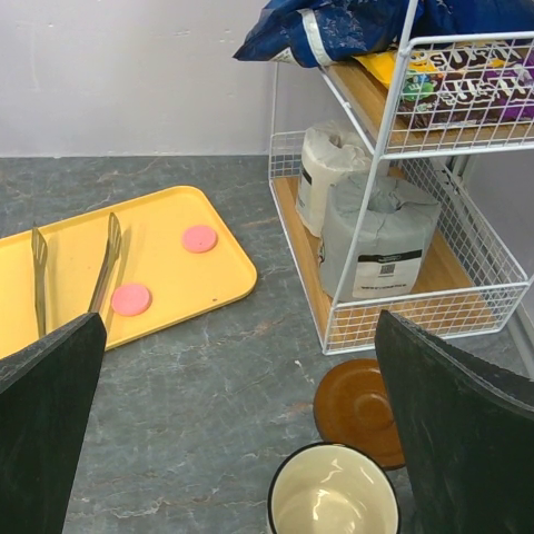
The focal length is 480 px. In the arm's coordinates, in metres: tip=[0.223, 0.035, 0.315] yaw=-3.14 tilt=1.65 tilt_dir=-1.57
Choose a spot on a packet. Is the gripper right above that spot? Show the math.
Packet: pixel (487, 89)
Spot straight below the gripper: below the image
Error right in the image: about 0.168 m
Error up in the image: about 0.222 m
Image right, in the arm's axes = (cos(yaw), sin(yaw)) = (cos(-3.14), sin(-3.14)) = (-1.000, -0.002)
Image up, in the arm's axes = (-sin(yaw), cos(yaw)) = (0.002, -1.000)
Move = error right * image right + error up * image up = 0.168 * (-1.000, -0.002) + 0.222 * (0.002, -1.000) = (-0.168, -0.222) m
New position = tip + move = (0.223, 0.035) + (-0.168, -0.222) = (0.055, -0.187) m
Distance to move = sqrt((-0.168)^2 + (-0.222)^2) = 0.278 m
Lined up (within 0.02 m)? 0.278 >= 0.02, so no
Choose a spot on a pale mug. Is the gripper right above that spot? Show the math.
Pale mug: pixel (332, 501)
Spot straight below the gripper: below the image
Error right in the image: about 0.067 m
Error up in the image: about 0.043 m
Image right, in the arm's axes = (cos(yaw), sin(yaw)) = (cos(-3.14), sin(-3.14)) = (-1.000, -0.002)
Image up, in the arm's axes = (-sin(yaw), cos(yaw)) = (0.002, -1.000)
Move = error right * image right + error up * image up = 0.067 * (-1.000, -0.002) + 0.043 * (0.002, -1.000) = (-0.067, -0.043) m
New position = tip + move = (0.223, 0.035) + (-0.067, -0.043) = (0.156, -0.008) m
Distance to move = sqrt((-0.067)^2 + (-0.043)^2) = 0.080 m
Lined up (within 0.02 m)? 0.080 >= 0.02, so no
